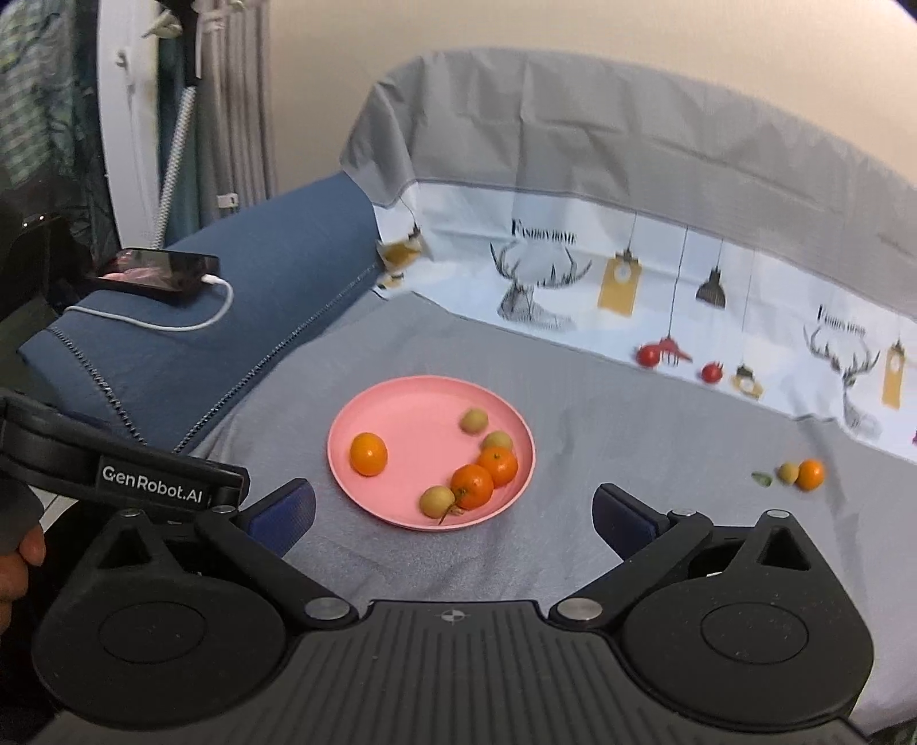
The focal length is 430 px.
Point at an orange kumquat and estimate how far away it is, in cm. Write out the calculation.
Pixel: (368, 454)
Endpoints: (368, 432), (368, 477)
Size in pixels = 477 - 432 = 45 px
True size ≈ 4.2 cm
Distance = focal length · true size / size in pixels = 430 · 4.2 / 45 = 40.1 cm
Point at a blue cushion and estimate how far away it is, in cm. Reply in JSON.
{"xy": [275, 286], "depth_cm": 46.7}
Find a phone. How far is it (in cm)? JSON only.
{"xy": [155, 269], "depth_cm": 35.9}
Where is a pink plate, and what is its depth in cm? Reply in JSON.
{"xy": [402, 407], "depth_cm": 46.8}
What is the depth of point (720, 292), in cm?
63.4
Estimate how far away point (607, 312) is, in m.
0.667
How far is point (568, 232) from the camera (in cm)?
67.4
